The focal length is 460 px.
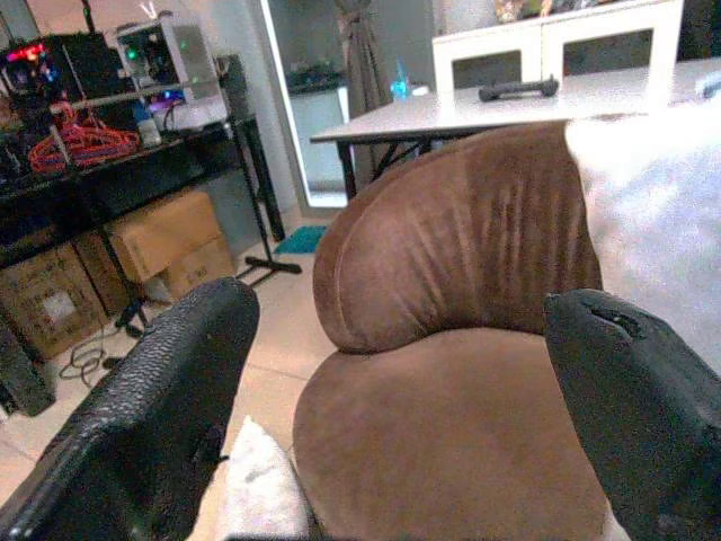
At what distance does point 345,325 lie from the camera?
86.4 centimetres

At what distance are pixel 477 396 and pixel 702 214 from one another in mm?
503

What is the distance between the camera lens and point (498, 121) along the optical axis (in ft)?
3.22

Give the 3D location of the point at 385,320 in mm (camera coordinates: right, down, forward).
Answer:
(37, 96, 875)

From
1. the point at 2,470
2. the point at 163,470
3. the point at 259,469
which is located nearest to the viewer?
the point at 163,470

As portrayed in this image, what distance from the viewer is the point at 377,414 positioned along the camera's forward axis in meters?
0.71

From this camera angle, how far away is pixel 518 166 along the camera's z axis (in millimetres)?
837

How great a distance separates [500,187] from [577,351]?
2.642 feet

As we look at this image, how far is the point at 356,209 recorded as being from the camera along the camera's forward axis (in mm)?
888

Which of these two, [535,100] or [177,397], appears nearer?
[177,397]

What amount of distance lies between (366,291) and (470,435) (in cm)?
32.0

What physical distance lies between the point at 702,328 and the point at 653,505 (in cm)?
23.5

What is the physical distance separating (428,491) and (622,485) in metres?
0.56

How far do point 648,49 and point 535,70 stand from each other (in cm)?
30.9

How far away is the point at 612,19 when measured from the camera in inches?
51.65

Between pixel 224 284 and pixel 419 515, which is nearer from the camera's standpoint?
pixel 224 284

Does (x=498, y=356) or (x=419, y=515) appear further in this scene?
(x=498, y=356)

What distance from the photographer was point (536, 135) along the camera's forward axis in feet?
2.77

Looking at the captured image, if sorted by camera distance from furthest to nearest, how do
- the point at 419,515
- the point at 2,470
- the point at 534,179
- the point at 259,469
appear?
the point at 2,470 → the point at 534,179 → the point at 259,469 → the point at 419,515

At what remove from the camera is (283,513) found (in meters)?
0.63

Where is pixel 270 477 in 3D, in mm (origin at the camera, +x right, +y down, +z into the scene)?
(-143, 311, 686)

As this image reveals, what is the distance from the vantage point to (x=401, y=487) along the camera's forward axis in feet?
1.96

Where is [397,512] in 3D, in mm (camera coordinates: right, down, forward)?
(39, 305, 576)
